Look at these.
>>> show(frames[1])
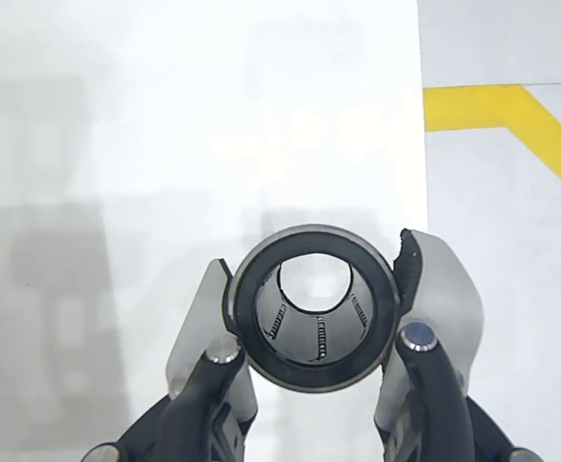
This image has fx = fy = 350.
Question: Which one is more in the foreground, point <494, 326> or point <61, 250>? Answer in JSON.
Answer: {"value": "point <61, 250>"}

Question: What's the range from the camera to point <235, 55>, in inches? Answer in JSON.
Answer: {"value_in": 8.1}

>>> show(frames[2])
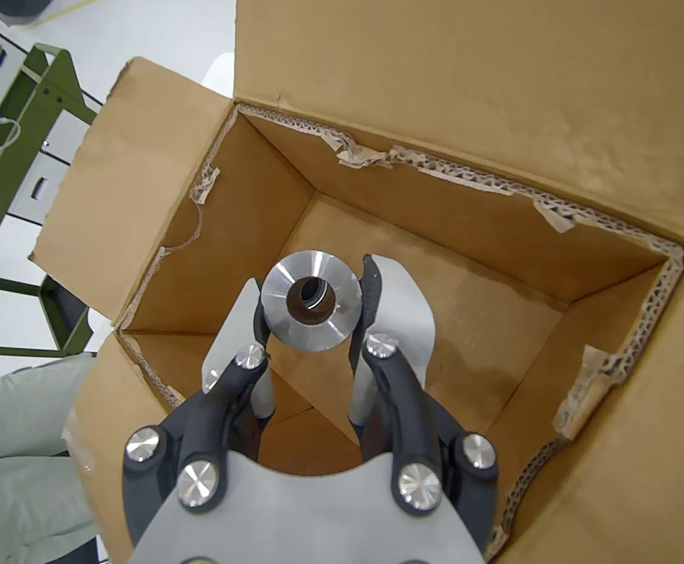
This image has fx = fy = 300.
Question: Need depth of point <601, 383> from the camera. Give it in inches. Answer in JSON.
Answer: {"value_in": 4.8}

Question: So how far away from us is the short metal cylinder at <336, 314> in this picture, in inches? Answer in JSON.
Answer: {"value_in": 4.0}

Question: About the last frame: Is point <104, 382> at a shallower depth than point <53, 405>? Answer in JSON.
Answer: {"value": true}

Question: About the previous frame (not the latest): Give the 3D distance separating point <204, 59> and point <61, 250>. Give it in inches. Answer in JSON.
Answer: {"value_in": 5.5}

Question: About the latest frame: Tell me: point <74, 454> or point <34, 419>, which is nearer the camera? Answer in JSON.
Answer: {"value": "point <74, 454>"}

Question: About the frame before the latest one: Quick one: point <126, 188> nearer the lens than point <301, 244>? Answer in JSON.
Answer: {"value": false}

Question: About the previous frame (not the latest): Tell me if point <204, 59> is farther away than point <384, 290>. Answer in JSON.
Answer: {"value": true}

